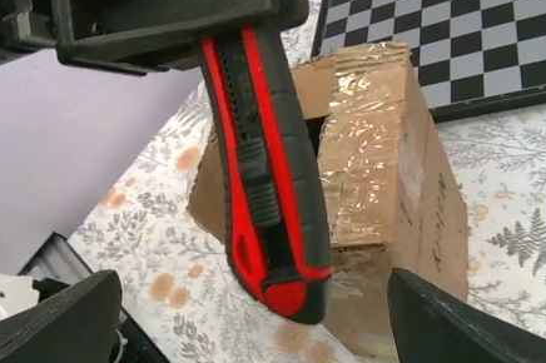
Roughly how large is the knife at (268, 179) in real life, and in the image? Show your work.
Actual span ≈ 10.5 cm
Edges: (249, 26), (287, 318)
Apparent span = √((287 - 249)² + (318 - 26)²) = 294 px
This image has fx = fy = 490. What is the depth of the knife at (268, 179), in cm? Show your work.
Depth = focal length × actual span / apparent span = 490 × 10.5 / 294 = 17.5 cm
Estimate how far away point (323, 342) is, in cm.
49.5
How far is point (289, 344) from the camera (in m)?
0.513
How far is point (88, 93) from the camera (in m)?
0.796
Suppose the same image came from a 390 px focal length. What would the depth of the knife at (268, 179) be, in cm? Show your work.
Depth = focal length × actual span / apparent span = 390 × 10.5 / 294 = 13.9 cm
